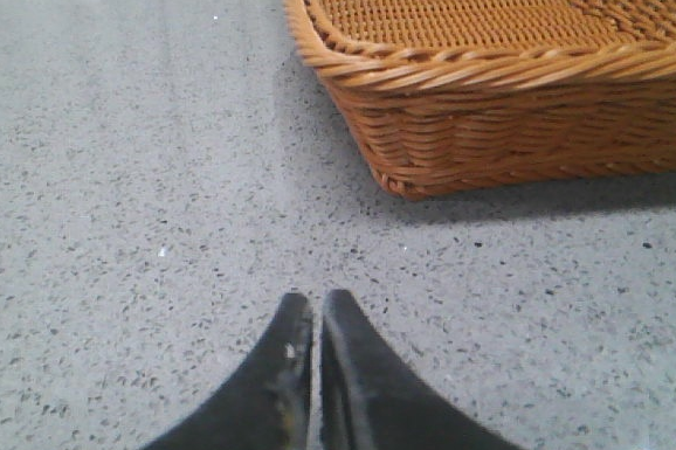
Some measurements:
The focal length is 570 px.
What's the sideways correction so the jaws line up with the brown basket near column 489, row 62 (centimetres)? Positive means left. -5.3
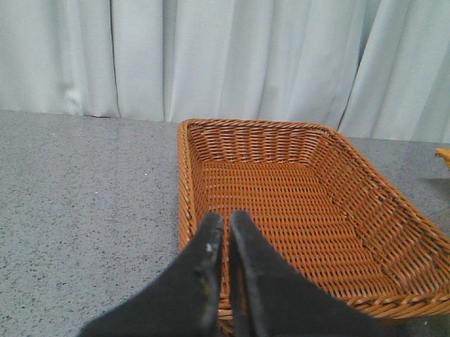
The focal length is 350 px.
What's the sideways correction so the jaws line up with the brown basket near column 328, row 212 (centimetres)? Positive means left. -13.2
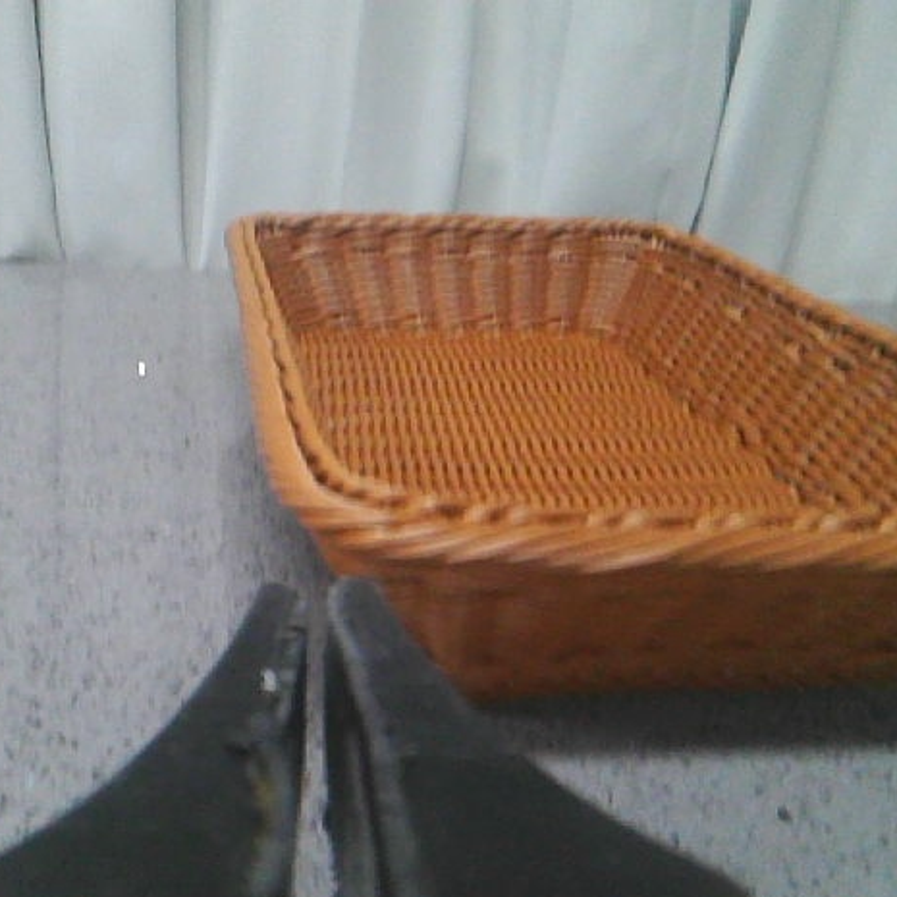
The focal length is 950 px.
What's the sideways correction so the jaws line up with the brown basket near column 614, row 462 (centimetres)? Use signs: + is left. -12.0
